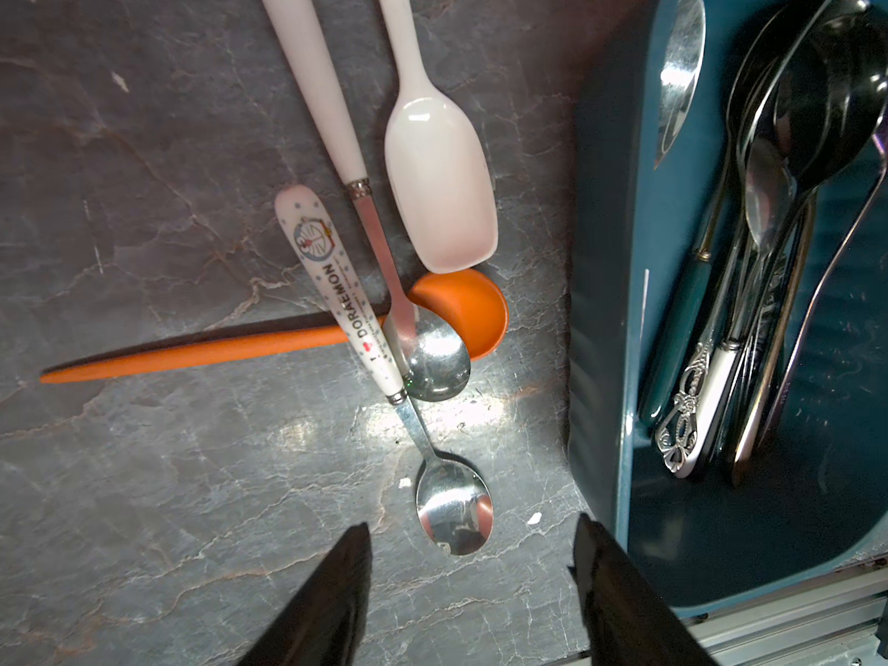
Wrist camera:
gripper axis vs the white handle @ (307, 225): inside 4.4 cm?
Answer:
no
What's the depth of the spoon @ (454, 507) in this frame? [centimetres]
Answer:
18.2 cm
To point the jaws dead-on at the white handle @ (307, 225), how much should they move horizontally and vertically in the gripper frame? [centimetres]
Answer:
5.6 cm left, 6.1 cm up
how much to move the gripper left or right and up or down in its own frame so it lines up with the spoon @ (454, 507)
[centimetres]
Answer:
1.0 cm left, 6.6 cm down
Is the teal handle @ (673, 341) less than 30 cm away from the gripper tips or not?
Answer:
yes
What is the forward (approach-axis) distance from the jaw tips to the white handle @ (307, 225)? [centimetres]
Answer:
6.5 cm
